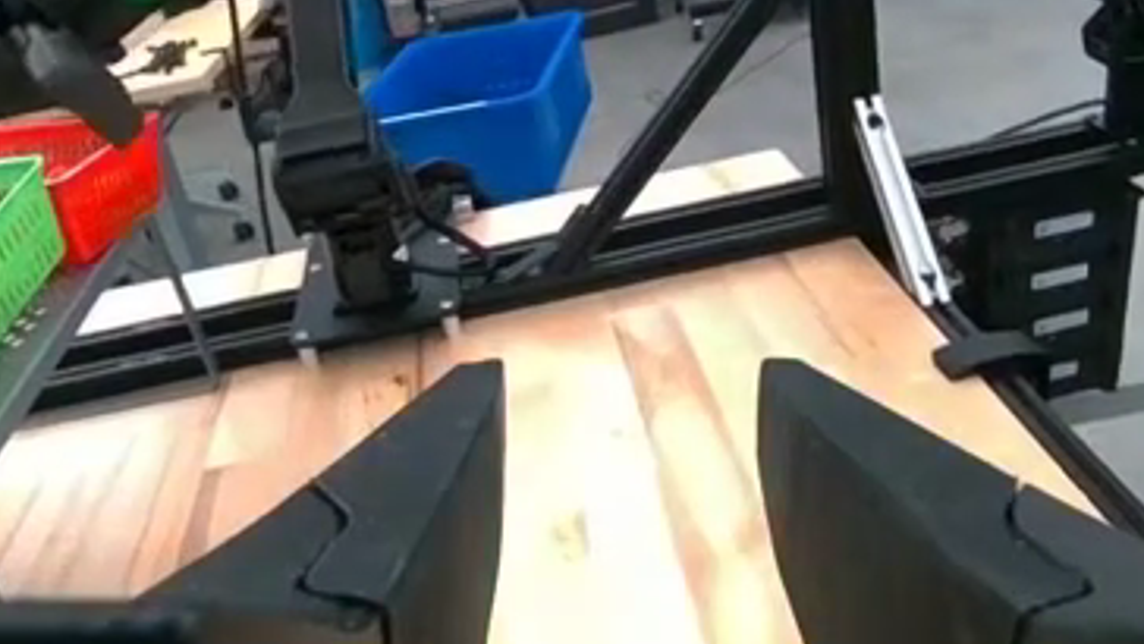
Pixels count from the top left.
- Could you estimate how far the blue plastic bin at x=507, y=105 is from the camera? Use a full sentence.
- The blue plastic bin at x=507, y=105 appears at a camera distance of 1847 millimetres.
